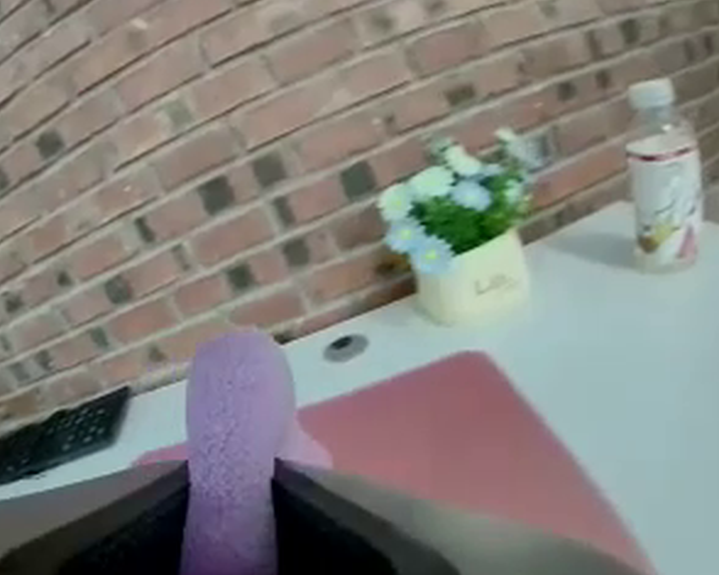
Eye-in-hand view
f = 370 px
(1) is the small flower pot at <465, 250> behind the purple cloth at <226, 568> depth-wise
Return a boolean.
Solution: true
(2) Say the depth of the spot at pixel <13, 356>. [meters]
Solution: around 0.433 m
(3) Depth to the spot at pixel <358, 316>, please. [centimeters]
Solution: around 52.5 cm
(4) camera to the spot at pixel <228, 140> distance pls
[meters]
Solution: around 0.430 m
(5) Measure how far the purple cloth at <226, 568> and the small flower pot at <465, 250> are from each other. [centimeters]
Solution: around 37.2 cm
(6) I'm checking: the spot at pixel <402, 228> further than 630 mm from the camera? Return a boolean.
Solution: false
